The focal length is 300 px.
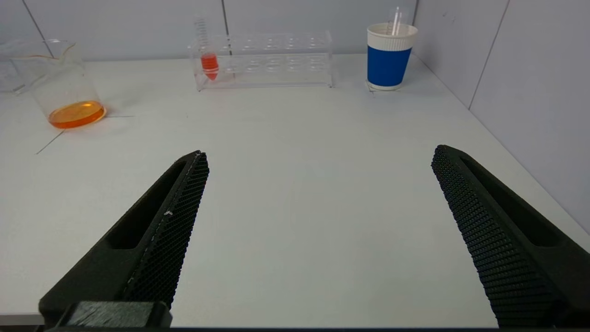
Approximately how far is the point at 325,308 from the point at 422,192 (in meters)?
0.161

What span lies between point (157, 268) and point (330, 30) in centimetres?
66.0

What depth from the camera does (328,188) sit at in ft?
1.040

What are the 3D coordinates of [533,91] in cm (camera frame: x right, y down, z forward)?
(25.4, -8.4, 31.9)

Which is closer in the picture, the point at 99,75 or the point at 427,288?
the point at 427,288

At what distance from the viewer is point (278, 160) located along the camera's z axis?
35.9cm

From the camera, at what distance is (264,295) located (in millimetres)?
226

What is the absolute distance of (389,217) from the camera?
0.929ft

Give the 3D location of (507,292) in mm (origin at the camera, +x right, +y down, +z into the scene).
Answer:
(53, 31, 75)

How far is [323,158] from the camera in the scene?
35.8 centimetres

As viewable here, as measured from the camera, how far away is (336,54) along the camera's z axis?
0.653 metres

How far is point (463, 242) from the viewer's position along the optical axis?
0.258 m

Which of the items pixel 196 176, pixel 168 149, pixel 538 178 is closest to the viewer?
pixel 196 176

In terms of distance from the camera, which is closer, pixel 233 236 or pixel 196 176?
pixel 196 176

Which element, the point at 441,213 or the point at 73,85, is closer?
the point at 441,213

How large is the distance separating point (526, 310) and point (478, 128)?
394 millimetres

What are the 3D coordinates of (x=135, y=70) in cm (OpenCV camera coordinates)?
(-33.2, -20.4, 61.3)

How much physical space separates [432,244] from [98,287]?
25.2 cm

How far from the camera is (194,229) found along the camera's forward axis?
27.7 cm

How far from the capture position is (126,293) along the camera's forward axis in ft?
0.220

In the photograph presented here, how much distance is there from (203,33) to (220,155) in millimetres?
252

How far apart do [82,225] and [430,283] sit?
314 millimetres

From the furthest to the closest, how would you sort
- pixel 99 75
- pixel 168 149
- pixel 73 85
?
pixel 99 75, pixel 73 85, pixel 168 149
